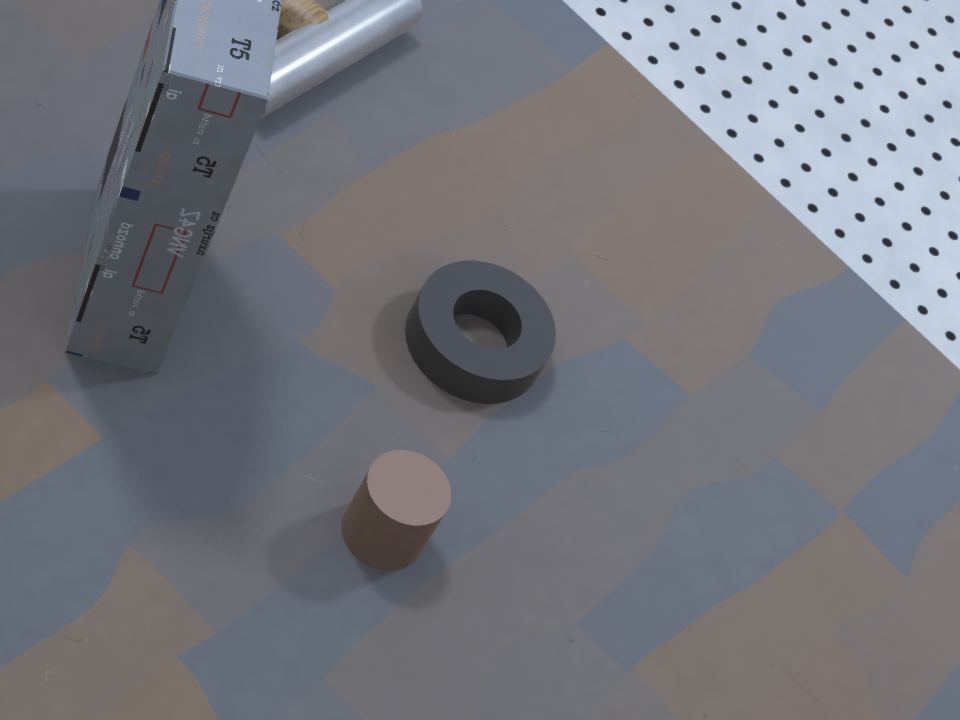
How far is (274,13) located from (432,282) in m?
0.198

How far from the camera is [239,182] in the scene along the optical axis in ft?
3.489

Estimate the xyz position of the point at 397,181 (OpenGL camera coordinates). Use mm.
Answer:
(-38, 82, -1096)

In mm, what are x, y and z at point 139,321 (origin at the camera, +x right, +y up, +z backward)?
(-138, 16, -960)

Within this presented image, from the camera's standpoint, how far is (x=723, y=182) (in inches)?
45.97

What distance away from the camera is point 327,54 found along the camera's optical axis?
1.094 m

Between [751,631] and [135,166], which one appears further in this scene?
[751,631]

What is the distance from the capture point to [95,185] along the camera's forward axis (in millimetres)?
1035

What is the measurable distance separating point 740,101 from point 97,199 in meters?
1.273

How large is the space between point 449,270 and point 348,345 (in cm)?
5.8

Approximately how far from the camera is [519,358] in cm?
103.4

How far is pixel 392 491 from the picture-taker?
0.949 m

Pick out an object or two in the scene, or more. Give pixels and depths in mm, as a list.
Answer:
- box [170,174]: 888 mm
- cylinder [395,510]: 944 mm

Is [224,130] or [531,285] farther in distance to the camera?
[531,285]

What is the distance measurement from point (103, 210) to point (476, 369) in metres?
0.175

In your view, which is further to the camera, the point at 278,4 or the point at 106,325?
the point at 106,325

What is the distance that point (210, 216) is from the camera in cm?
90.6

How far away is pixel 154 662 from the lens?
911 millimetres
